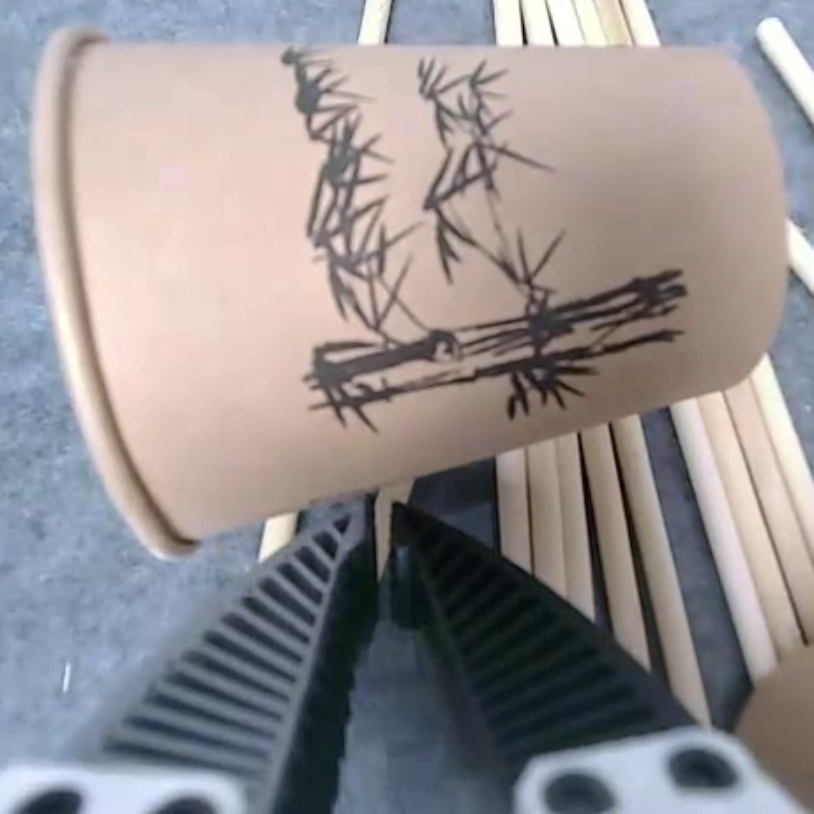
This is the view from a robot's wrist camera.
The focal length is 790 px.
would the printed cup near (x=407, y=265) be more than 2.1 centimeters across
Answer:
Yep
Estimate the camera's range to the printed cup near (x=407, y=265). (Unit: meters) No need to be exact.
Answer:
~0.08 meters
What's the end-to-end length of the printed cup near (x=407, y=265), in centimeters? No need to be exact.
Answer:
~8 centimeters
